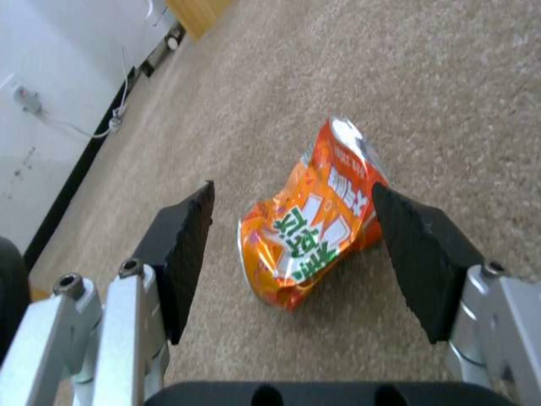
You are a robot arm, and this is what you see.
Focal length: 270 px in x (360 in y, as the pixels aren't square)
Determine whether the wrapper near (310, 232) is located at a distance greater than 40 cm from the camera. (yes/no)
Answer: No
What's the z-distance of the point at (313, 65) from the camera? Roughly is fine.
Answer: Roughly 33 cm
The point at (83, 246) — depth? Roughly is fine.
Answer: Roughly 71 cm
